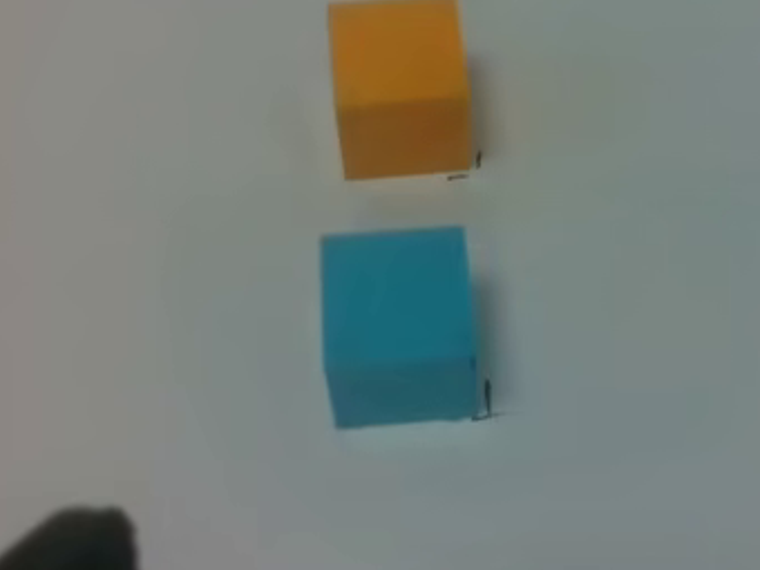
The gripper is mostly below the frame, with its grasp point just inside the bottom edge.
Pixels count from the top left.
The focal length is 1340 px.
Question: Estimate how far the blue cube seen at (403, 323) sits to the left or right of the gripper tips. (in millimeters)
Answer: left 40

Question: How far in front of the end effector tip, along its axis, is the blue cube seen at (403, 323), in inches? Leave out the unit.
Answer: 8.6

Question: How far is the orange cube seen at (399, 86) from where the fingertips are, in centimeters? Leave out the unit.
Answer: 29.0

